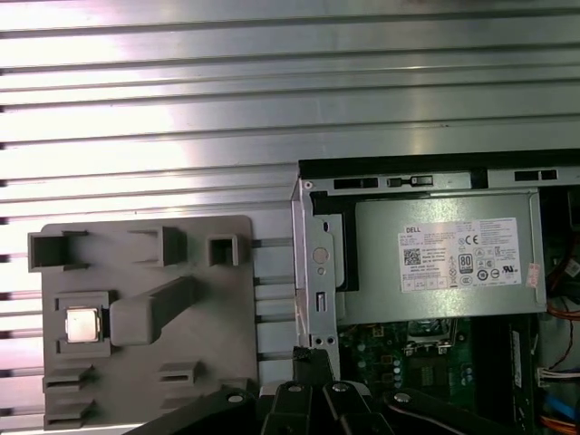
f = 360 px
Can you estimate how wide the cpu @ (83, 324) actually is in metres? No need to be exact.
0.03 m
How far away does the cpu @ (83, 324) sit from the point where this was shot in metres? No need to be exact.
0.35 m
